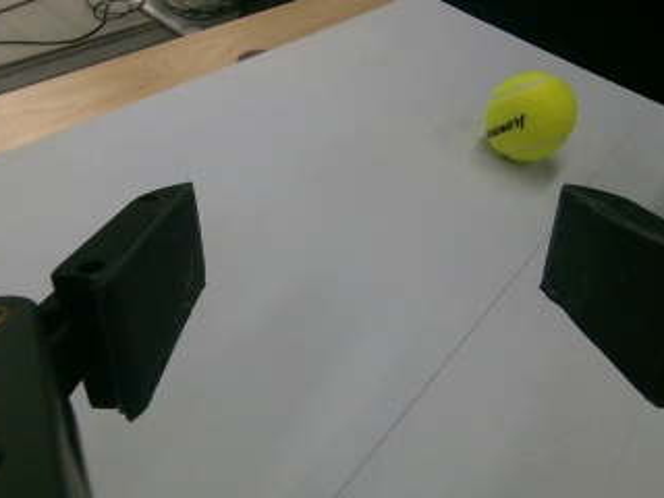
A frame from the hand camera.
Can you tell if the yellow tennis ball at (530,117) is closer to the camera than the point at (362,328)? No.
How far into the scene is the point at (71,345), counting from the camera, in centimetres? Roughly 7.3 cm.
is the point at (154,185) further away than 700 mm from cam No.
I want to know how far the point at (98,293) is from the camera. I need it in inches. Its depth is about 2.7 in.
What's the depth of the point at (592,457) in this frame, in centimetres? It's 21.3 cm away.
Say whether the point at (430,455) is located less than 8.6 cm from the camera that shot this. No.
